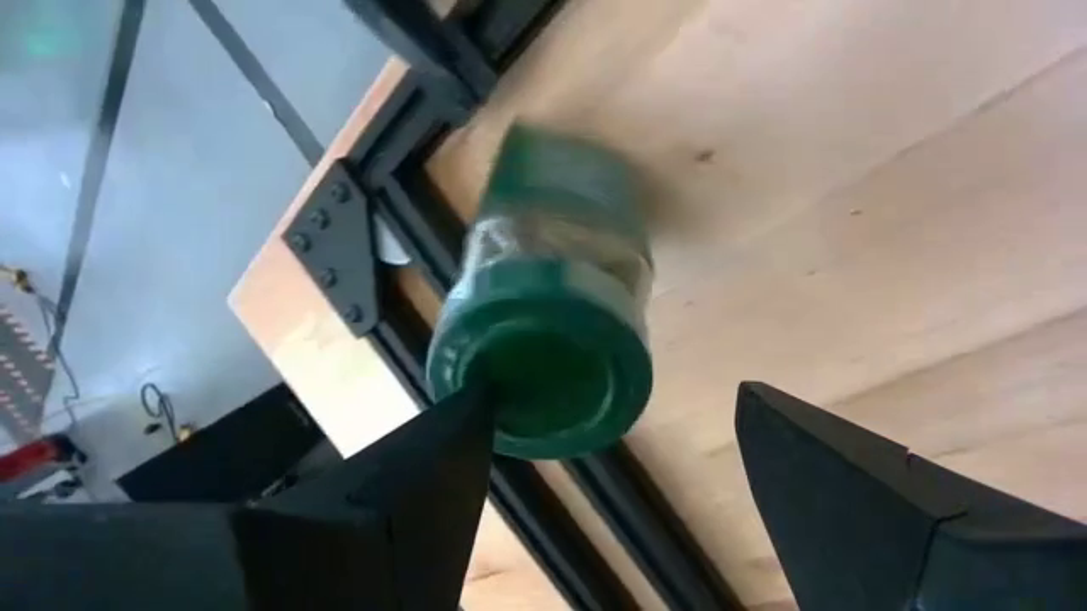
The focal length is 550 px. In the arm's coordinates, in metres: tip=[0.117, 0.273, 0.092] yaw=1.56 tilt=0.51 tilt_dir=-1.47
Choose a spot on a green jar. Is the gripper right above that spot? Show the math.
Green jar: at (540, 323)
Going straight down, the gripper lands at: (599, 407)
Error right in the image ≈ -0.010 m
Error up in the image ≈ 0.018 m
Image right, in the arm's axes = (cos(yaw), sin(yaw)) = (cos(1.56), sin(1.56)) = (0.011, 1.000)
Image up, in the arm's axes = (-sin(yaw), cos(yaw)) = (-1.000, 0.011)
Move = error right · image right + error up · image up = -0.010 · (0.011, 1.000) + 0.018 · (-1.000, 0.011) = (-0.018, -0.010) m
Goal = tip + move = (0.117, 0.273) + (-0.018, -0.010) = (0.099, 0.263) m
Distance to move = √((-0.018)² + (-0.010)²) = 0.021 m
Lined up (within 0.02 m)? 0.021 ≥ 0.02, so no
